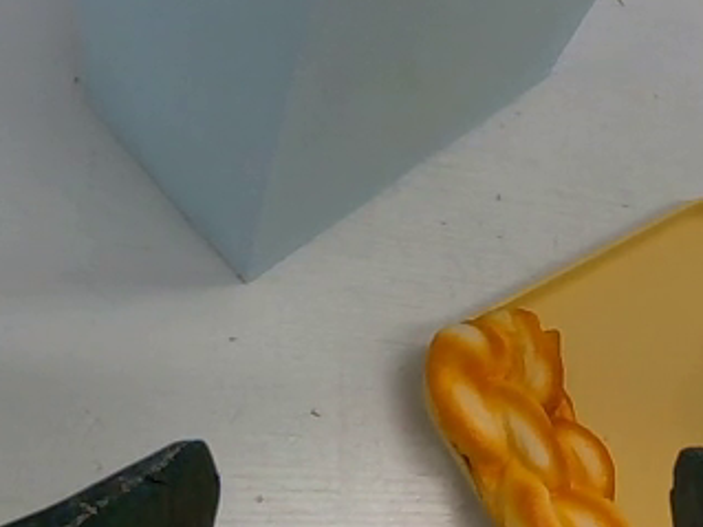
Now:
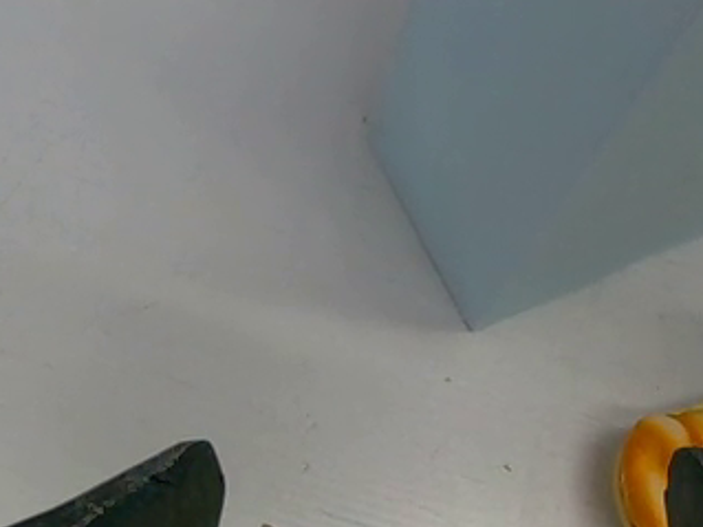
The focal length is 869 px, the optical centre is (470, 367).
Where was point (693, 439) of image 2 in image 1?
[492, 341]
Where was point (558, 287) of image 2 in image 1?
[325, 217]
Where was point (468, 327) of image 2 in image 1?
[241, 279]
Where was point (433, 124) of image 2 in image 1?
[137, 72]
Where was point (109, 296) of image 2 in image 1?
out of view
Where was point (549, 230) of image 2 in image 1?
[281, 163]
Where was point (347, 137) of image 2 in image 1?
[60, 103]
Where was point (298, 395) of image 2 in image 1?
[71, 394]
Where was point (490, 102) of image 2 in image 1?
[180, 37]
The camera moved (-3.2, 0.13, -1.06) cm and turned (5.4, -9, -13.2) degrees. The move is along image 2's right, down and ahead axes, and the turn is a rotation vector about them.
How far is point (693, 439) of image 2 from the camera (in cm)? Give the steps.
Same point in image 1: (492, 341)
Lens distortion: small
With the camera's turn undone = (492, 341) rotated by (-5.4, 9, 13.2) degrees = (625, 444)
Disparity in x = 625 - 693 = -68 px
Pixels from centre = 625 - 470 = 155 px
Depth = (focal length * move right - pixels from centre * move ahead) / disparity = (869 * (-3.2) - 155 * (-1.06)) / (-68) = (-2780.8 - (-164.3)) / (-68) = -2616.5 / (-68) = 38.5 cm
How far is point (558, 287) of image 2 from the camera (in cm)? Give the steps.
Same point in image 1: (325, 217)
Lens distortion: small
With the camera's turn undone = (325, 217) rotated by (-5.4, 9, 13.2) degrees = (490, 288)
Disparity in x = 490 - 558 = -68 px
Pixels from centre = 490 - 470 = 20 px
Depth = (focal length * move right - pixels from centre * move ahead) / disparity = (869 * (-3.2) - 20 * (-1.06)) / (-68) = (-2780.8 - (-21.2)) / (-68) = -2759.6 / (-68) = 40.6 cm
